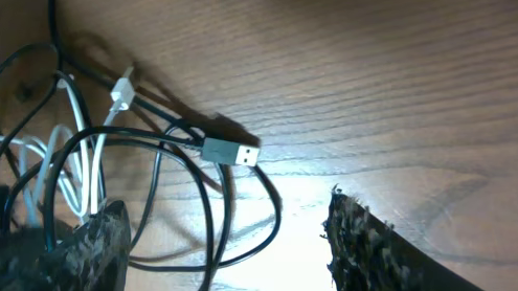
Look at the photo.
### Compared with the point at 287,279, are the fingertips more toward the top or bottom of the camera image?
Top

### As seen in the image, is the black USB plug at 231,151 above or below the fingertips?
Above

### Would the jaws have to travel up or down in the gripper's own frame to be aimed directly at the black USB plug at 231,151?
Down

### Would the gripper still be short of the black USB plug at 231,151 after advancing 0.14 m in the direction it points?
No

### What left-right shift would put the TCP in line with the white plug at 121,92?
0.060 m to the left

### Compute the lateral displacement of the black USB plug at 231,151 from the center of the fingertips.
0.006 m to the right

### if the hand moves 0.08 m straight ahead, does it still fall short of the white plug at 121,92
Yes

